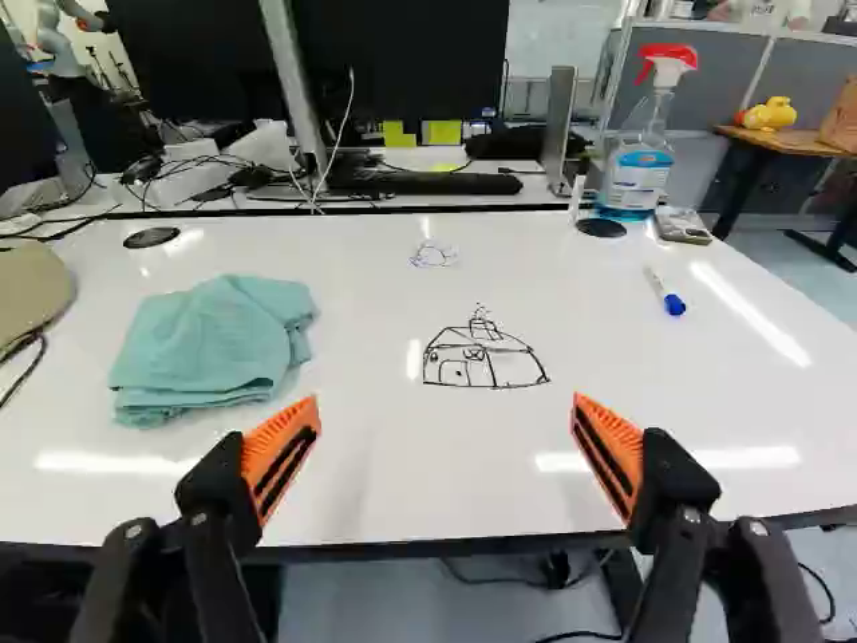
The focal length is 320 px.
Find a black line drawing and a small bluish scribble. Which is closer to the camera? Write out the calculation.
Black line drawing: pixel (484, 359), depth ≈ 33.7 cm
Small bluish scribble: pixel (434, 255), depth ≈ 52.1 cm
Comparison: 33.7 < 52.1
Closer to the camera: black line drawing
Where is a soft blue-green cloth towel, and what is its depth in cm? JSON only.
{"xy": [214, 351], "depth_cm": 29.0}
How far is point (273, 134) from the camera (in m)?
0.75
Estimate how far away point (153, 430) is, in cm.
27.1
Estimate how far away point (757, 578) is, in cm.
8.7
